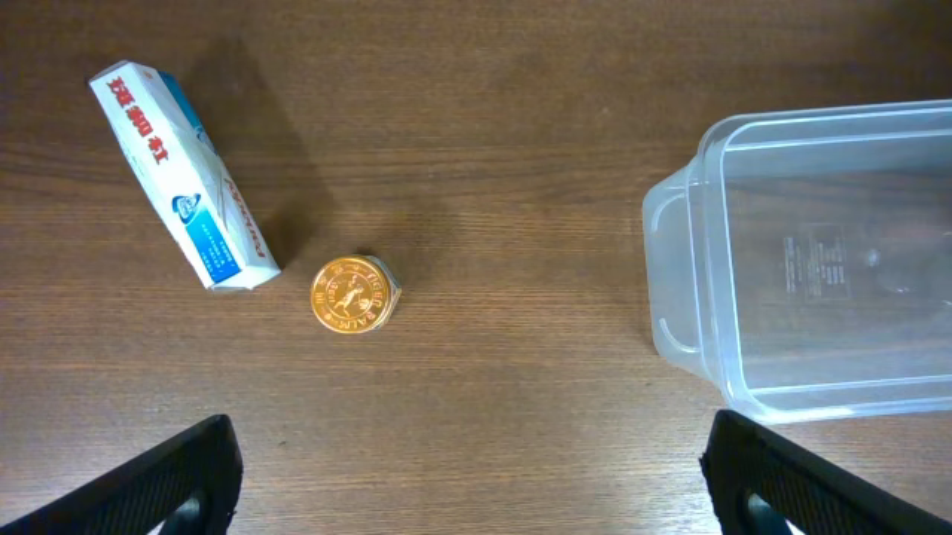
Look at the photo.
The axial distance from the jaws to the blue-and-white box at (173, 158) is 17 centimetres.
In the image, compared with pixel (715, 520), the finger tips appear higher.
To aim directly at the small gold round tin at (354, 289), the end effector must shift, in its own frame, down.
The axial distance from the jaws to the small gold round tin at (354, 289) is 14 centimetres.
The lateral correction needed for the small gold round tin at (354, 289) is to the left.
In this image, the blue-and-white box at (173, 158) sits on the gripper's left.
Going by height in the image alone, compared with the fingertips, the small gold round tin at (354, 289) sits higher.
